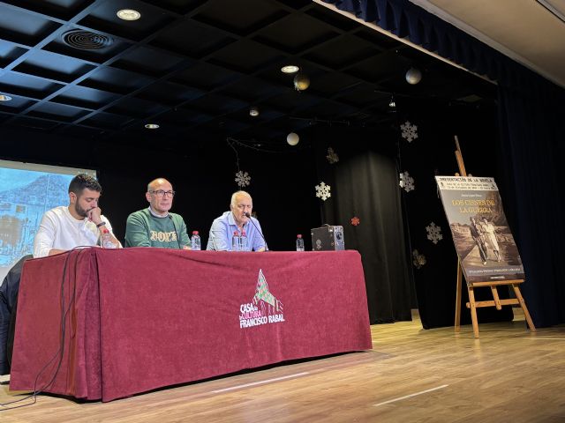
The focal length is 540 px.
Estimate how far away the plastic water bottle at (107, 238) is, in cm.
302.5
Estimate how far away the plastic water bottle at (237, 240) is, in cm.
388.3
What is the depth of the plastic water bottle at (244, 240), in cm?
400.4
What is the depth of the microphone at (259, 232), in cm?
392.5
